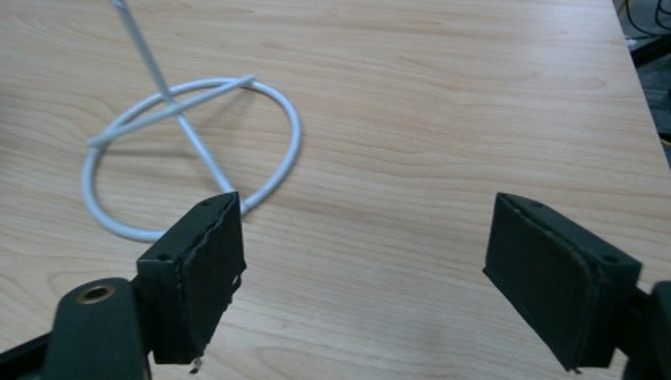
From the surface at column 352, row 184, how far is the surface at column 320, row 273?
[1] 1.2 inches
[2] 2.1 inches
[2] 2.1 inches
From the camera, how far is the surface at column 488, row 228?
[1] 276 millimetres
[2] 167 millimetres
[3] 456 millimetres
[2] 167 millimetres
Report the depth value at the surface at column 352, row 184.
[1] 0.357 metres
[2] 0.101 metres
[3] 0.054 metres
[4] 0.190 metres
[4] 0.190 metres
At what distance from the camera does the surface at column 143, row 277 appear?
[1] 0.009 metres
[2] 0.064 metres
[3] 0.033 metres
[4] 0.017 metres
[2] 0.064 metres
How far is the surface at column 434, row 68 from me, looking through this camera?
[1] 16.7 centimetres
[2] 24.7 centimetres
[2] 24.7 centimetres
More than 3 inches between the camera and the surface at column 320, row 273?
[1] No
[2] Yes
[2] Yes
